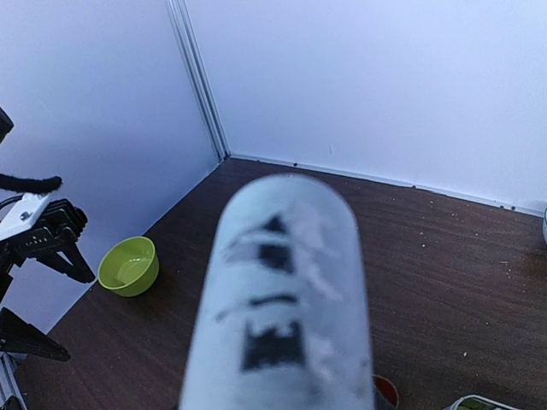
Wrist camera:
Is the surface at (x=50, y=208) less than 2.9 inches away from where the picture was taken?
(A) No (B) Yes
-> (A)
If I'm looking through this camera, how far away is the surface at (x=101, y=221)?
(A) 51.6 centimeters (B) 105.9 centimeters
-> (A)
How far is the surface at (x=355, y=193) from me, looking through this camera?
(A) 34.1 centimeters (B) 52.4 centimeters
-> (B)
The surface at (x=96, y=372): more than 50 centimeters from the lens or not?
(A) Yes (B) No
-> (B)
